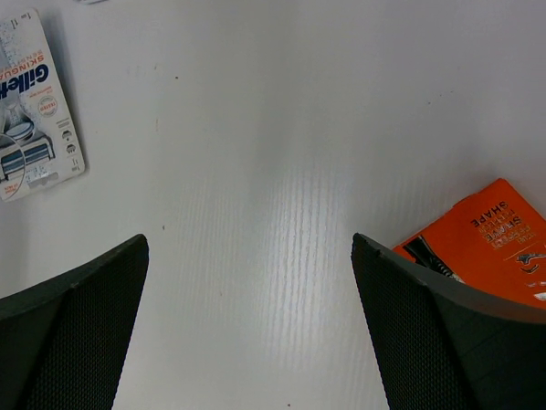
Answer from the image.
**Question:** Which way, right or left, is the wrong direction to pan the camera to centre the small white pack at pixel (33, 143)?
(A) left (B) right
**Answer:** (B)

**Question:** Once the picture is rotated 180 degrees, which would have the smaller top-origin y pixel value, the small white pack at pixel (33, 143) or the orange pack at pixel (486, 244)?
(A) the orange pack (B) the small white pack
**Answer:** (A)

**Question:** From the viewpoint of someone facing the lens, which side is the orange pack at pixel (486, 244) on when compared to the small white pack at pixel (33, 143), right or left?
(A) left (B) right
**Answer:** (A)

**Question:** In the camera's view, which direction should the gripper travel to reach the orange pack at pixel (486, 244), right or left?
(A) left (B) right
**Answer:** (B)

